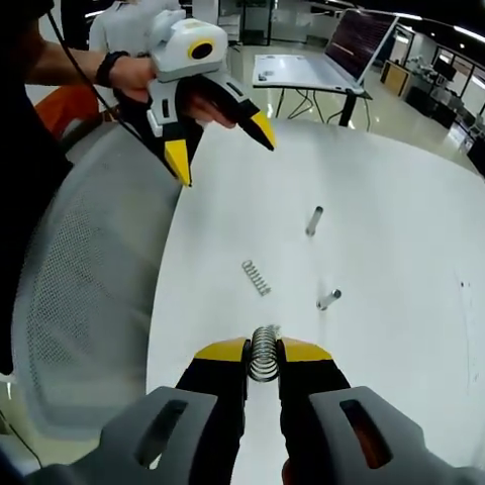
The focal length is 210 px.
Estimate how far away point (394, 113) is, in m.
2.381
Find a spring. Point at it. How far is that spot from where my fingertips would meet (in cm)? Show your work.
Where the fingertips would meet: at (265, 345), depth ≈ 12.5 cm
Spring: at (249, 268), depth ≈ 29.9 cm
Forward = object depth - fingertip depth = 29.9 - 12.5 = 17.4 cm
Right of the fingertips ≈ -1.8 cm
Down from the fingertips ≈ -3.2 cm
Total distance = sqrt(forward^2 + right^2 + down^2) = sqrt(17.4^2 + (-1.8)^2 + (-3.2)^2) = 17.8 cm
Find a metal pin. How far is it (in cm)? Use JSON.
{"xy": [309, 231], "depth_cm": 32.7}
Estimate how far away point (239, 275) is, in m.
0.298
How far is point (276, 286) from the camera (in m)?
0.292
